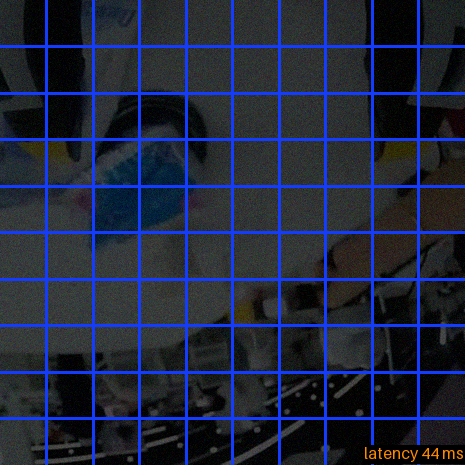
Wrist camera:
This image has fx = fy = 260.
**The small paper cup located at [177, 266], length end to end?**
Approximately 9.7 cm.

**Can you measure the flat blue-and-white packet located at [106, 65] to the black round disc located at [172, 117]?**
Approximately 7.7 cm.

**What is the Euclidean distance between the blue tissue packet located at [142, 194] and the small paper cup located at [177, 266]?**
Approximately 12.8 cm.

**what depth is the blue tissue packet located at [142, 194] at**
Approximately 21.3 cm.

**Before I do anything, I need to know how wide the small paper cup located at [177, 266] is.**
Approximately 5.7 cm.

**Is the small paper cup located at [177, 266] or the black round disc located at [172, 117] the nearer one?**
The black round disc.

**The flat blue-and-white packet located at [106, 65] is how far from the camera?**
Approximately 12.2 cm.

